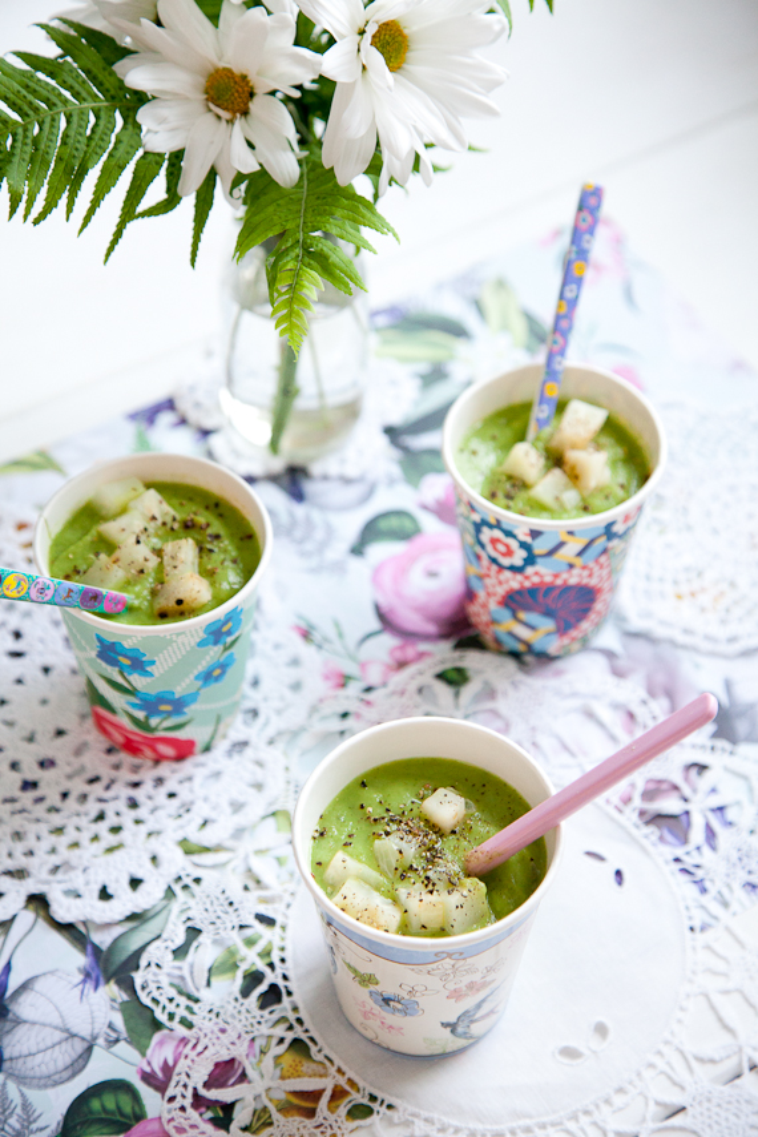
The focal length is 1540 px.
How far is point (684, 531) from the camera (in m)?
0.620
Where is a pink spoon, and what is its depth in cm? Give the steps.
Pixel: (591, 785)
Opposite edges: (466, 870), (713, 700)
Apparent size = sqrt((713 - 466)^2 + (870 - 700)^2) = 300 px
True size ≈ 8.6 cm
Distance = focal length * true size / apparent size = 1540 * 8.6 / 300 = 44.1 cm
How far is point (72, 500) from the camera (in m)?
0.535
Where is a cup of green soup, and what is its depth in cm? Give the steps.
Pixel: (423, 882)
Opposite edges: (418, 720), (426, 1055)
Apparent size = sqrt((426 - 418)^2 + (1055 - 720)^2) = 335 px
True size ≈ 10.2 cm
Distance = focal length * true size / apparent size = 1540 * 10.2 / 335 = 46.9 cm
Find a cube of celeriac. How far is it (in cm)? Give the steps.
Pixel: (369, 906)
Opposite edges: (341, 888), (399, 924)
Apparent size = sqrt((399 - 341)^2 + (924 - 888)^2) = 68 px
True size ≈ 2.0 cm
Distance = focal length * true size / apparent size = 1540 * 2.0 / 68 = 45.3 cm
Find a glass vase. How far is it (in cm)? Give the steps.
Pixel: (287, 380)
Opposite edges: (266, 242), (311, 460)
Apparent size = sqrt((311 - 266)^2 + (460 - 242)^2) = 223 px
True size ≈ 8.8 cm
Distance = focal length * true size / apparent size = 1540 * 8.8 / 223 = 60.8 cm
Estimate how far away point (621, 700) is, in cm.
56.8
